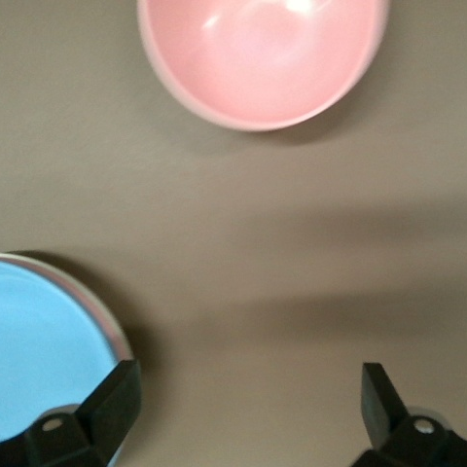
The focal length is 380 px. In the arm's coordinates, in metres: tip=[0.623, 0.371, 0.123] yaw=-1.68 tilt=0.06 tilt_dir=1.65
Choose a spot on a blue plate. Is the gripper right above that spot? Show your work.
Blue plate: at (29, 355)
Spot straight below the gripper: (274, 290)
Offset right in the picture ~ -0.198 m
Offset up in the picture ~ -0.052 m
Picture right, in the arm's axes = (cos(yaw), sin(yaw)) = (cos(-1.68), sin(-1.68)) = (-0.109, -0.994)
Picture up, in the arm's axes = (-sin(yaw), cos(yaw)) = (0.994, -0.109)
Move = offset right * picture right + offset up * picture up = -0.198 * (-0.109, -0.994) + (-0.052) * (0.994, -0.109) = (-0.030, 0.202) m
Target = tip + move = (0.623, 0.371) + (-0.030, 0.202) = (0.593, 0.573) m
Distance to move = sqrt((-0.030)**2 + 0.202**2) = 0.204 m
Lined up (within 0.02 m)? 0.204 >= 0.02, so no
